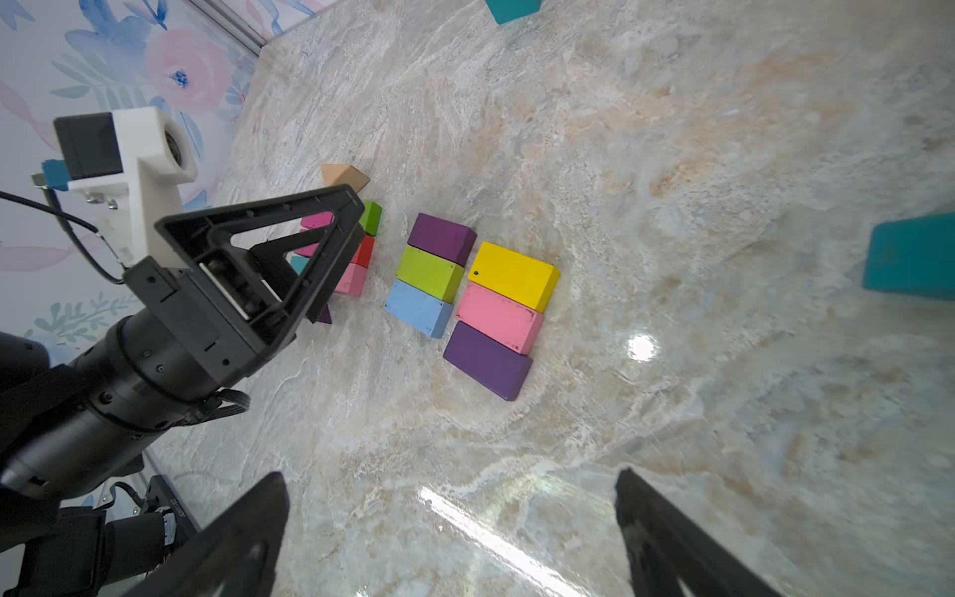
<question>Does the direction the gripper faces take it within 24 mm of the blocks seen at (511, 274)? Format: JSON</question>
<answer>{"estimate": false}</answer>
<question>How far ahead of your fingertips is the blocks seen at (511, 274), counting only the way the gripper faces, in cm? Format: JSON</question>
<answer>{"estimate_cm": 15.7}</answer>
